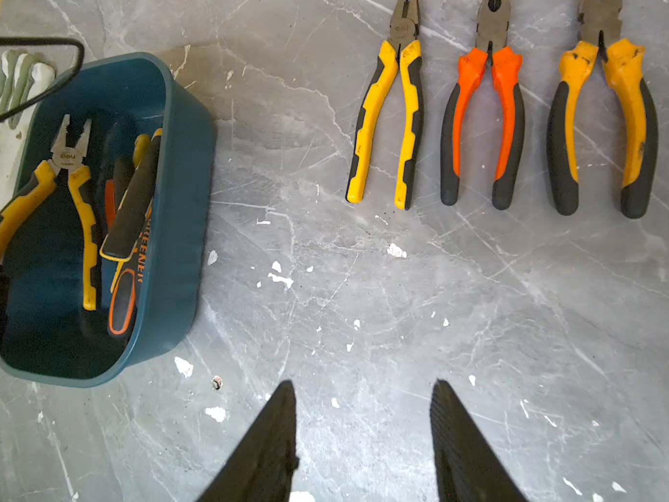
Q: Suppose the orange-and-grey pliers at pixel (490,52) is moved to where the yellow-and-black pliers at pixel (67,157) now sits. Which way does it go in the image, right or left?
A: left
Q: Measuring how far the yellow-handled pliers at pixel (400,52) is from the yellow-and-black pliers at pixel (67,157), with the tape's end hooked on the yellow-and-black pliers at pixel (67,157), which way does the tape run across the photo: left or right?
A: right
